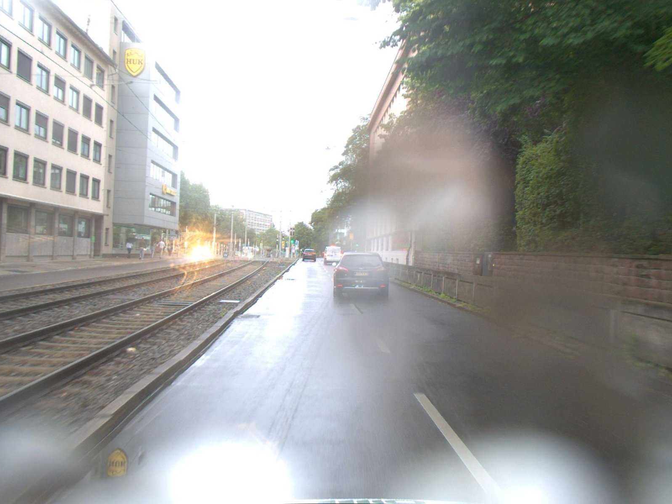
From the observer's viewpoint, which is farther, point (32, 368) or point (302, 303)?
point (302, 303)

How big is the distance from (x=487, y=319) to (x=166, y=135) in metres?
60.4

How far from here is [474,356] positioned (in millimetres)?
10094

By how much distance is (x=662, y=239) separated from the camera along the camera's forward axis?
13.5 m

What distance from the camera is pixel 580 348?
1047 cm

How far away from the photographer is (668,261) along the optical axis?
1224cm

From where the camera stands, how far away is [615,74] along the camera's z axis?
40.7 ft

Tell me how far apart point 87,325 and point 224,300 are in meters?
6.17

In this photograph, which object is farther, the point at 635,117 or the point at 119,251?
the point at 119,251

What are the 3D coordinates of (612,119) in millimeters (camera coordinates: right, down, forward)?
(6698, -3046, 16376)

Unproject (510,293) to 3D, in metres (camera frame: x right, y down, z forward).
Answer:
(3.93, 0.89, 15.22)

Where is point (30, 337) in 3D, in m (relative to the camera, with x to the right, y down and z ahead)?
(-4.61, 1.24, 10.25)

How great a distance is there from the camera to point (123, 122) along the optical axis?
6303 cm

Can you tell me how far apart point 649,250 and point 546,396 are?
8.09 metres

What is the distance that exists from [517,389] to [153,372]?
4090mm

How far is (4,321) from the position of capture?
1262 centimetres

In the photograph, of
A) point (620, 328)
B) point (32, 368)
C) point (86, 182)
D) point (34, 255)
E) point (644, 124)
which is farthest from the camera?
point (86, 182)

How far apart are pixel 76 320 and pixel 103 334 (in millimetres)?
1172

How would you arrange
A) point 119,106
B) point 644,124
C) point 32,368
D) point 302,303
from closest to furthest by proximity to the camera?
point 32,368 → point 644,124 → point 302,303 → point 119,106

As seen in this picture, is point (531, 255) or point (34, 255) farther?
point (34, 255)

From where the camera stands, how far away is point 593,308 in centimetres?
1077

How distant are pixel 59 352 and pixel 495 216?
21.8 m

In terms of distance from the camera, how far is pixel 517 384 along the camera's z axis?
798 cm
